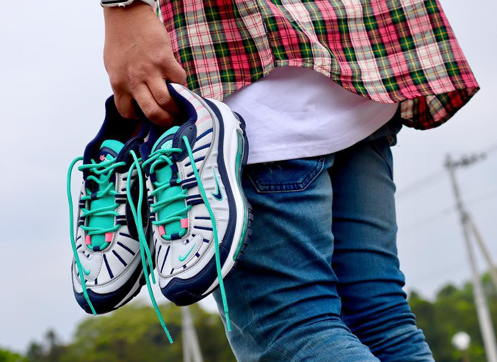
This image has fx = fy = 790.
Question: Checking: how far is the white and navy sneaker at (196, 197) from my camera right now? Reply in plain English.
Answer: Looks like 0.929 m.

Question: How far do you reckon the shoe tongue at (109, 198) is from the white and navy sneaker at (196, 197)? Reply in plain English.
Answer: Best guess: 0.140 m.

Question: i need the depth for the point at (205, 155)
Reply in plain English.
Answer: It's about 0.947 m away.

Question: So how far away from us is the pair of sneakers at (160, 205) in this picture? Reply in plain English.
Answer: About 0.954 m.

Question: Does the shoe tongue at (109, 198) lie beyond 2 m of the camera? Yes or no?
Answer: No

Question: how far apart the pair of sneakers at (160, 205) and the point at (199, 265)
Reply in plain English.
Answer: I get 0.100 m.

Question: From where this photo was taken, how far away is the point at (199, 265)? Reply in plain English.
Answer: It's 0.898 m away.

